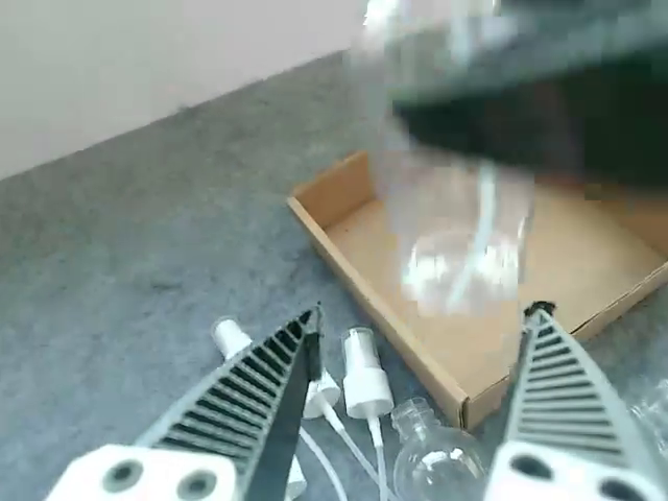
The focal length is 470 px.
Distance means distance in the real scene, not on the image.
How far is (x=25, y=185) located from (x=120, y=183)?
0.331 feet

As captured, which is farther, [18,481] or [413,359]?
[18,481]

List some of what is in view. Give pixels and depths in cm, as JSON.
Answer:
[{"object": "cardboard box", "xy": [360, 287], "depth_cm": 23.2}]

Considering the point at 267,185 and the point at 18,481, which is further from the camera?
the point at 267,185

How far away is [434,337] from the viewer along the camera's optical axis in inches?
9.84

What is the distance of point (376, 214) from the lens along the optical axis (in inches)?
12.08

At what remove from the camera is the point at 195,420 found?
3.58 inches

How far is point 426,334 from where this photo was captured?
0.826 ft

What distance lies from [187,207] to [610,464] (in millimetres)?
327

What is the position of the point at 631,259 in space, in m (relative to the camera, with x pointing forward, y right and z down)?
(0.251, 0.158, 0.005)

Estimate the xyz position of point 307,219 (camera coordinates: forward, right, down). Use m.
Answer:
(0.266, -0.015, -0.017)

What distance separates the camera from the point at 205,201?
1.160 ft

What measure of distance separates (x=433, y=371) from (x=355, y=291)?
0.224 ft

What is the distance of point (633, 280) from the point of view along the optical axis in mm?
244

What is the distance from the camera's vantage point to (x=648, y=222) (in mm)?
247

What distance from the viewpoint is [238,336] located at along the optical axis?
259 millimetres

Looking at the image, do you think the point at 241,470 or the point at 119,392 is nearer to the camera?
the point at 241,470

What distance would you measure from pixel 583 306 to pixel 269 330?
17.0cm
